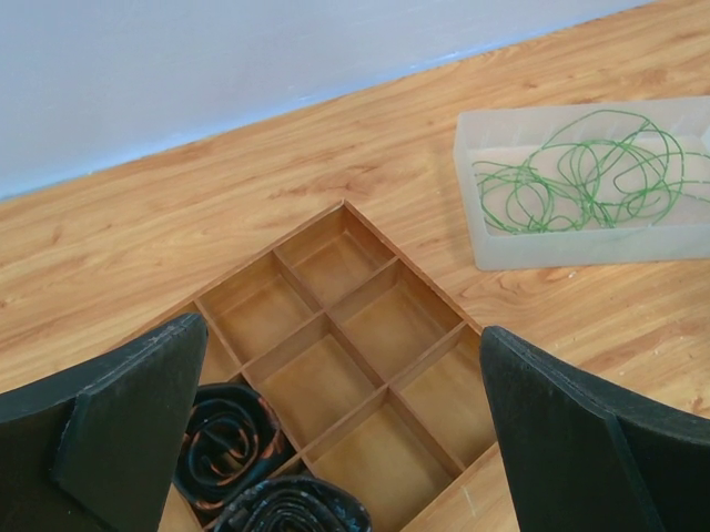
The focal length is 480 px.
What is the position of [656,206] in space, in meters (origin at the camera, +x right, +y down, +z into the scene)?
(0.317, -0.062, 0.509)

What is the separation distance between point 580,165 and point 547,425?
0.514 meters

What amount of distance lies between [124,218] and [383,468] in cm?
39.0

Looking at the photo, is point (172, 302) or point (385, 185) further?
point (385, 185)

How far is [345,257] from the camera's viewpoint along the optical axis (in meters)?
0.490

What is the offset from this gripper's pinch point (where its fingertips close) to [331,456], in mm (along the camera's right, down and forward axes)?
(-15, 133, 235)

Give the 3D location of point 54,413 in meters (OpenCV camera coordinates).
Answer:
(-0.047, 0.023, 0.073)

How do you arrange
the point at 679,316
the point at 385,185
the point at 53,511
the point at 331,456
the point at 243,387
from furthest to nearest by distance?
the point at 385,185, the point at 679,316, the point at 331,456, the point at 243,387, the point at 53,511

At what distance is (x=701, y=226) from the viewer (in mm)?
432

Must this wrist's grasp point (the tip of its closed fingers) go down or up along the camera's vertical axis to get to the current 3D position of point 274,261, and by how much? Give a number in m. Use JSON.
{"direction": "up", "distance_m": 0.025}

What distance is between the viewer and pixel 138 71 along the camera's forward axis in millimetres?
524

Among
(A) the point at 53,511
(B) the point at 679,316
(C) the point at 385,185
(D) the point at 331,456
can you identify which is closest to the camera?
(A) the point at 53,511

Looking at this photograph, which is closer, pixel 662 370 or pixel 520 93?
pixel 662 370

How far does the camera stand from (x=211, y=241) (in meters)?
0.514

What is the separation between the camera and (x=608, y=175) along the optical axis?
21.02 inches

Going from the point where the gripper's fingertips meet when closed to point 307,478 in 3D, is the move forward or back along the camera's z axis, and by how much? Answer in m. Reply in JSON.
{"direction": "forward", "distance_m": 0.168}

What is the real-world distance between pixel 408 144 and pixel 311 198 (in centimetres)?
14.0

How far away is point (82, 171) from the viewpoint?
0.586m

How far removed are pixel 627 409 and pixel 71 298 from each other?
0.522 m

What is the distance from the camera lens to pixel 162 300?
18.70 inches

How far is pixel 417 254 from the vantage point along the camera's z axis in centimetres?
49.3

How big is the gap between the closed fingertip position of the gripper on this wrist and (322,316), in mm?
271

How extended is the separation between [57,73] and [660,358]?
2.135 ft

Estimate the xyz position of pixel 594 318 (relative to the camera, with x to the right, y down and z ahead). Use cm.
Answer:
(22.0, 4.9, 44.5)

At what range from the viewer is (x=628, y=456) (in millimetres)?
72

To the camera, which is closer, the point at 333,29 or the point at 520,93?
the point at 333,29

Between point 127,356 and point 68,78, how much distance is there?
20.54 inches
